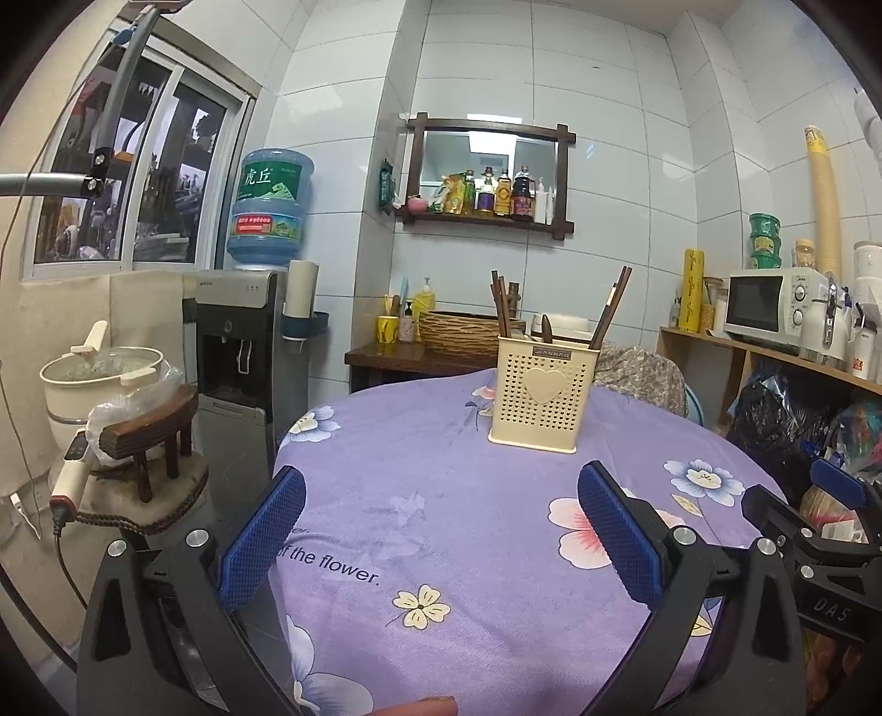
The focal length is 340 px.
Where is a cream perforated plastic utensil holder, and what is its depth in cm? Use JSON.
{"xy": [543, 381], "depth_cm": 44.5}
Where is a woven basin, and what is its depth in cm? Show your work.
Location: (445, 331)
Opposite edges: (456, 354), (460, 313)
Size in the image = sqrt((460 - 456)**2 + (354 - 313)**2) = 41 px
Real size ~ 13.3 cm
Distance from the camera = focal length * real size / size in the image = 340 * 13.3 / 41 = 110.3 cm
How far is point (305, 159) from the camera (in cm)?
87.6
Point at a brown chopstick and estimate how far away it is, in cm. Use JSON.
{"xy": [611, 307], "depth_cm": 41.8}
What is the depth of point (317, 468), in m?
0.358
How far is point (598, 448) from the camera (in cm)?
47.4
